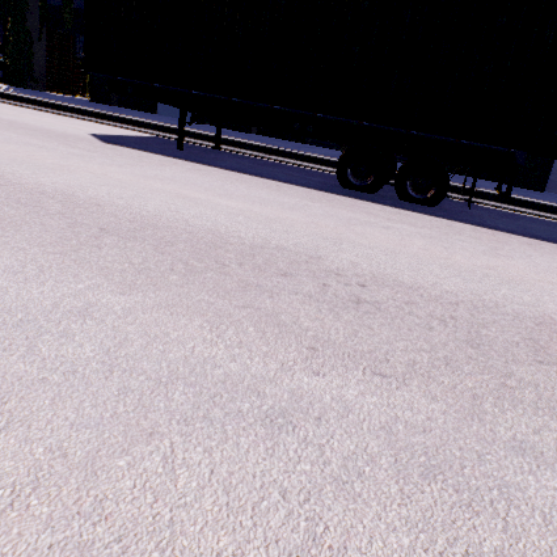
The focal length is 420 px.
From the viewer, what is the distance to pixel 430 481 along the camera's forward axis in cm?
136

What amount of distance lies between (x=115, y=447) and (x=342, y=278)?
199cm

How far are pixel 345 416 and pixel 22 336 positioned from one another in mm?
1330

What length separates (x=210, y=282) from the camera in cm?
260

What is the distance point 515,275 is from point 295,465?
3336 millimetres

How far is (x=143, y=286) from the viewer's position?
7.92ft

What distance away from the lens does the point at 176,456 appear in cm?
134

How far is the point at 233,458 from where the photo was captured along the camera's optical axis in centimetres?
136

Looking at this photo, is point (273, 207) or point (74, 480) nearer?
point (74, 480)

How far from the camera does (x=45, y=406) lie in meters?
1.47

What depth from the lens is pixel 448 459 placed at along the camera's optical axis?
57.6 inches

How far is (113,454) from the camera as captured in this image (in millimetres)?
1323

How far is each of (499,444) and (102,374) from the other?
1514 mm

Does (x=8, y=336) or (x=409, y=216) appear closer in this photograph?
(x=8, y=336)

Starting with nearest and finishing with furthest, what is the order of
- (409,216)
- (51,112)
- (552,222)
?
(409,216) < (552,222) < (51,112)

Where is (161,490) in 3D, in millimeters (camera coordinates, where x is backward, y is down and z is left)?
(-1225, 573, 310)

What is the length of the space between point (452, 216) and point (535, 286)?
315cm

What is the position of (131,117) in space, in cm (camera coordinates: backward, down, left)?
(-1175, -451, 402)

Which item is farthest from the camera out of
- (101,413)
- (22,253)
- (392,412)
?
(22,253)

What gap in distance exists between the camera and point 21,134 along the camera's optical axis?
7157 millimetres

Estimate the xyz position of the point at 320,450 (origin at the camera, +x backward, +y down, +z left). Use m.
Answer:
(-1.43, 0.57, -0.15)

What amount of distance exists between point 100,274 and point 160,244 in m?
0.69

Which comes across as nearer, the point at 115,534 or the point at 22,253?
the point at 115,534
